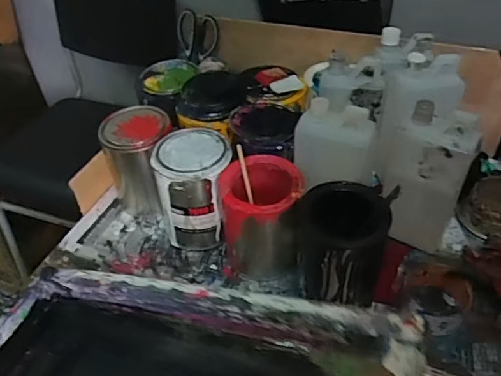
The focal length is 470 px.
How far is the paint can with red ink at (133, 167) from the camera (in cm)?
75.1
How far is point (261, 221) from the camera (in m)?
0.604
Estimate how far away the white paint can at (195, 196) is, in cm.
70.0
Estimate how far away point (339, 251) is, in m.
0.558
